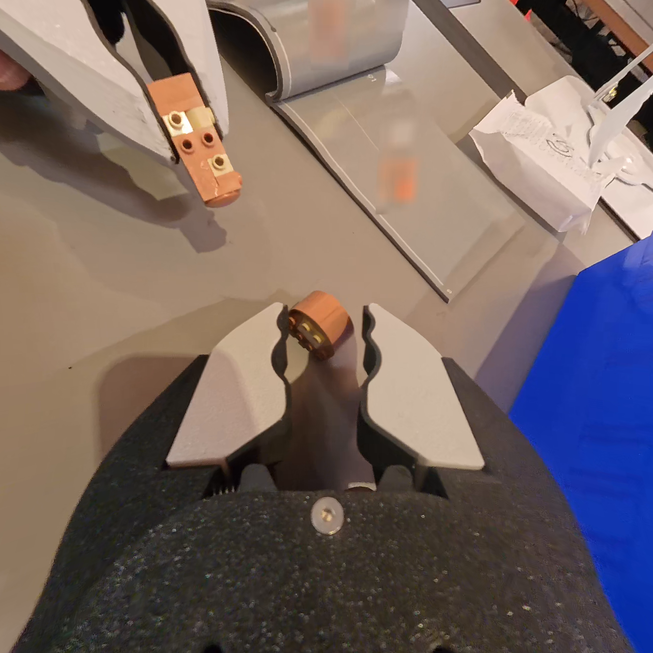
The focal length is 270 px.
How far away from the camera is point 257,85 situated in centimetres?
20.2

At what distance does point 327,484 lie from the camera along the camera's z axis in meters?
0.137

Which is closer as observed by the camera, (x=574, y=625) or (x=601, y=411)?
(x=574, y=625)

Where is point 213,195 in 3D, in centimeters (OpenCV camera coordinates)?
(-4.5, -5.2, 10.9)

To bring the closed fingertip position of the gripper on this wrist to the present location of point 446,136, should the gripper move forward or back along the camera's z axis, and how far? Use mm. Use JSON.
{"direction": "forward", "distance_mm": 101}

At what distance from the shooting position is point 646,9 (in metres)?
1.031

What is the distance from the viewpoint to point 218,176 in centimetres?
10.8

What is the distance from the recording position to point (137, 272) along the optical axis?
0.464ft

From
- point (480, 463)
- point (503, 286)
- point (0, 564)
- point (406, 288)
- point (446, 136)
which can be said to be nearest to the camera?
point (480, 463)

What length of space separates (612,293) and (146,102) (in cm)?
27.0

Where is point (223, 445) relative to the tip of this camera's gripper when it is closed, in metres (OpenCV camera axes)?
(-0.024, 0.038, -0.079)

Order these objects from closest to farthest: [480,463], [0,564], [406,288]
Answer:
[480,463], [0,564], [406,288]

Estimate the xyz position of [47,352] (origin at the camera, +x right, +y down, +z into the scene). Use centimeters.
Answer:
(-12.3, 1.2, 12.1)

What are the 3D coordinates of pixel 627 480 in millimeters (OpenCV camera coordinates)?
(105, 54, 95)

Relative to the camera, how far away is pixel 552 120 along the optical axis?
0.303m

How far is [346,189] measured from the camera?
194 mm

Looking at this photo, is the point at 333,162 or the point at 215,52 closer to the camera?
the point at 215,52

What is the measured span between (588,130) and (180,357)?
19.15 inches

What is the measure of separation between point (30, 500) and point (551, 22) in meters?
1.947

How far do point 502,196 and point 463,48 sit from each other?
0.666 ft

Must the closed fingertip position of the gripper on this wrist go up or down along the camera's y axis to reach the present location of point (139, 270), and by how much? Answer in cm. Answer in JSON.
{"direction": "up", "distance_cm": 1.9}

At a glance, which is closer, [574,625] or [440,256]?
[574,625]

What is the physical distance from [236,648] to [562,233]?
1.122ft

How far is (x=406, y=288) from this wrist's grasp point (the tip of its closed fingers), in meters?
0.071

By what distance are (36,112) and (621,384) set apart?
1.076ft

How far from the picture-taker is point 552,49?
36.7 centimetres

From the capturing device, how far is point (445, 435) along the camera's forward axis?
0.068m
